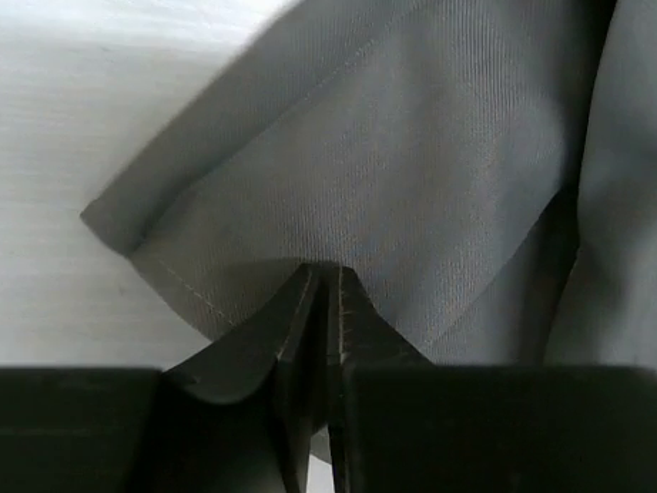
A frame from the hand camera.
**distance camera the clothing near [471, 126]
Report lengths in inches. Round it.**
6 inches or so.

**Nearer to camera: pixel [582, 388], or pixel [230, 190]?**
Pixel [582, 388] is the nearer one.

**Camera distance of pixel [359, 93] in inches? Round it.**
It's 6 inches away.

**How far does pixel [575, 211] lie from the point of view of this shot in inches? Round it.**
I'd say 7 inches.

